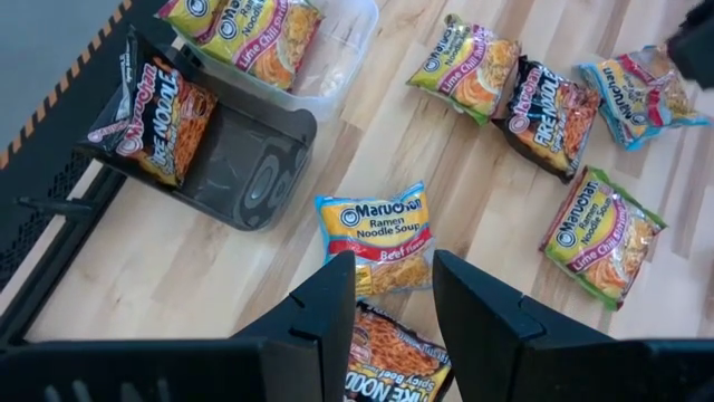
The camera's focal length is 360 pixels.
Would the gripper fingertips be able to reach the Lime Chili Shrimp packet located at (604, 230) by moving at most 58 cm in a straight line? True or false?
True

To put the yellow pack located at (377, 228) where the Lime Chili Shrimp packet is, should it go right or left in the photo?
Right

If the gripper travels 11 cm the way it's pointing, do its fingertips stop short of the point level with the yellow pack? True or false?
True

